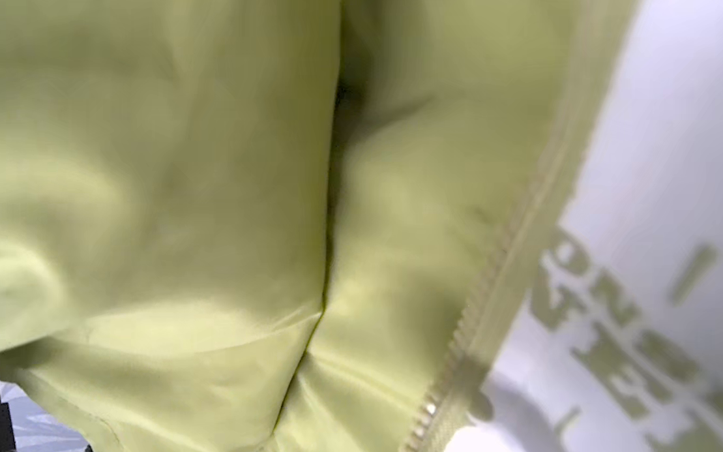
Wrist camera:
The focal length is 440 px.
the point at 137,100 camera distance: 2.8 in
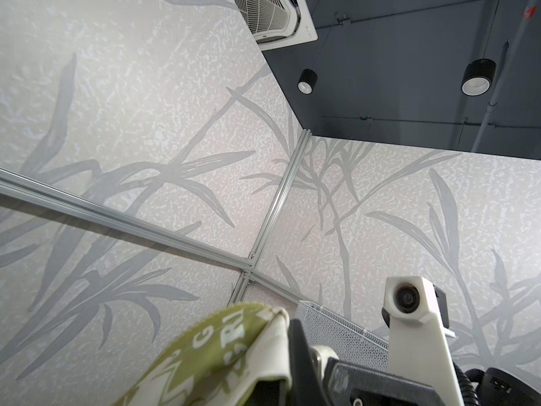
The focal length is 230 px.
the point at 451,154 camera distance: 26.0 in
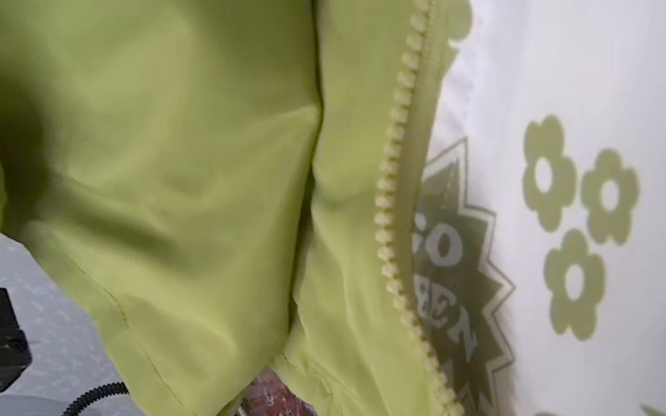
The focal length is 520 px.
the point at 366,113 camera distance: 5.9 in
